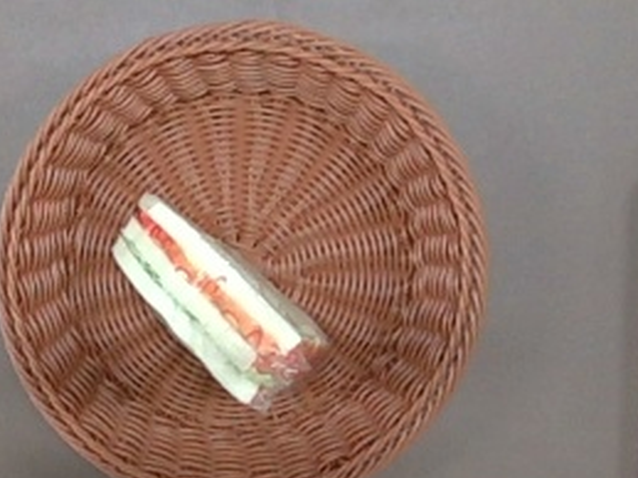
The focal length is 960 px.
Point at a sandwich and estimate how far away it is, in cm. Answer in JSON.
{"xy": [220, 301], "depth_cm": 51.7}
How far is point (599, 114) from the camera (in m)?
0.60
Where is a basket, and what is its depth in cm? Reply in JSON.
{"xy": [390, 188], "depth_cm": 59.4}
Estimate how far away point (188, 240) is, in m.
0.54
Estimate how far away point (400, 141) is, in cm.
56.4
